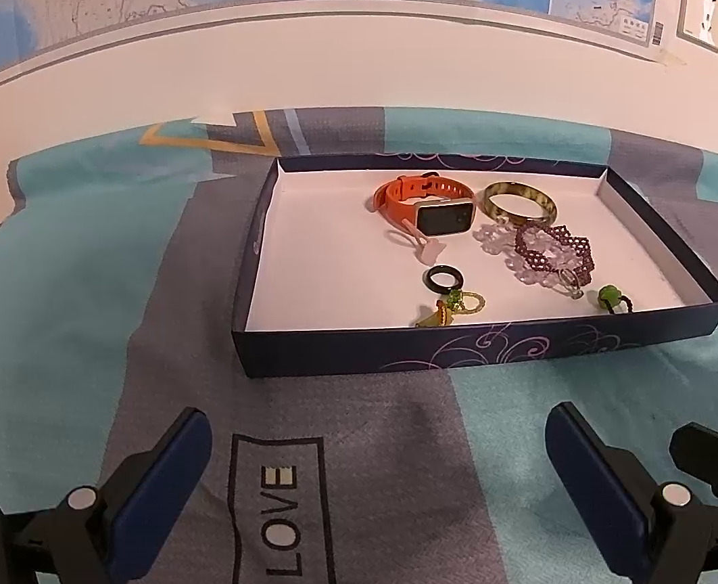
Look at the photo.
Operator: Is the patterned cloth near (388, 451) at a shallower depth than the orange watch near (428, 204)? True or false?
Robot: True.
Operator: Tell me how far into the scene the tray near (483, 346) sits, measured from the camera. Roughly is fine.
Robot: 0.19 m.
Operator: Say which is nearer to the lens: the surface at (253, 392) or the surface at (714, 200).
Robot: The surface at (253, 392).
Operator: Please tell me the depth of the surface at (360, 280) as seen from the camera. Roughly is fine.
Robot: 0.25 m.
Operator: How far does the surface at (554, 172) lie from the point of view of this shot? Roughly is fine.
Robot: 0.33 m.
